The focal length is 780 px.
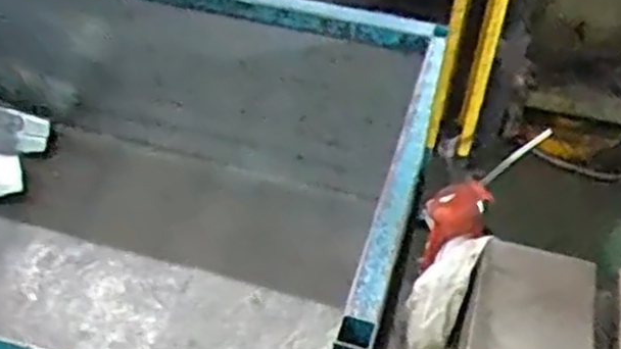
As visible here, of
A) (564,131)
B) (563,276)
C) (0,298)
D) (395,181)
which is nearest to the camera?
(563,276)

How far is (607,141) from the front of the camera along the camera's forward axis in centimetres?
258.8

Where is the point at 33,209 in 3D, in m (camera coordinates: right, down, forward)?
(-0.481, 0.061, 1.342)

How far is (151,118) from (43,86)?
0.711ft

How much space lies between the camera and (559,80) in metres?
2.629

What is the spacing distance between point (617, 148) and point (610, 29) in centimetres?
39.7

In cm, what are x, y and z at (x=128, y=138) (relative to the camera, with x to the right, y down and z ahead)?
(-35.2, -7.0, 150.0)

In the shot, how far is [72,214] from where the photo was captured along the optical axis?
4.422 feet

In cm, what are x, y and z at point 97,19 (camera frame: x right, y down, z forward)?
(-34.8, -25.3, 127.2)

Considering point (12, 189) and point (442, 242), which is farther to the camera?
point (12, 189)

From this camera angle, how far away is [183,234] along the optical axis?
1359 mm

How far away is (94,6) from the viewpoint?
4.131ft

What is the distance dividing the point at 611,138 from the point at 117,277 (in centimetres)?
186.2

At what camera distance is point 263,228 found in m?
1.379

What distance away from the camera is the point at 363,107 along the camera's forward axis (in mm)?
1350

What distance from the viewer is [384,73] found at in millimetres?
1300

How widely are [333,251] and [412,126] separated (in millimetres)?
407

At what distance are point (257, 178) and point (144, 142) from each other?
23.5 cm

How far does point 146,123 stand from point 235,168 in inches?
7.39

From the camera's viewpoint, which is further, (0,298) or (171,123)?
(171,123)

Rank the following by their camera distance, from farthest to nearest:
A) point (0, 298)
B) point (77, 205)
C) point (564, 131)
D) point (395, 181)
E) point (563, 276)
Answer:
point (564, 131) → point (77, 205) → point (0, 298) → point (395, 181) → point (563, 276)

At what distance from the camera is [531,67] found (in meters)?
2.490

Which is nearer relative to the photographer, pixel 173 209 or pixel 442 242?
pixel 442 242
